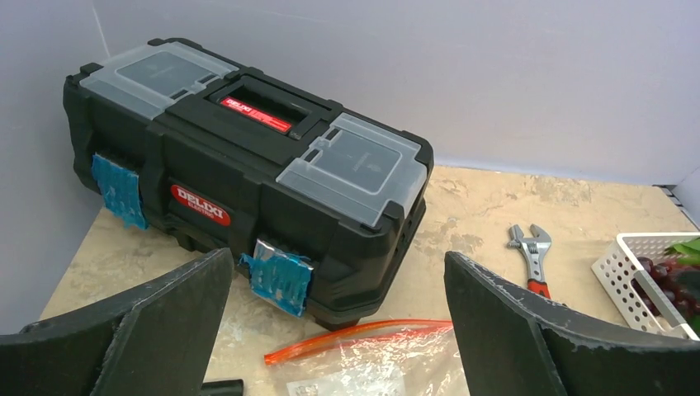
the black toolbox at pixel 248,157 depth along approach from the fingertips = 18.2 cm
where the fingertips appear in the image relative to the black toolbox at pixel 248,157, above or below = below
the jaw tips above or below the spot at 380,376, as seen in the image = above
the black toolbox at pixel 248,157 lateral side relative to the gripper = left
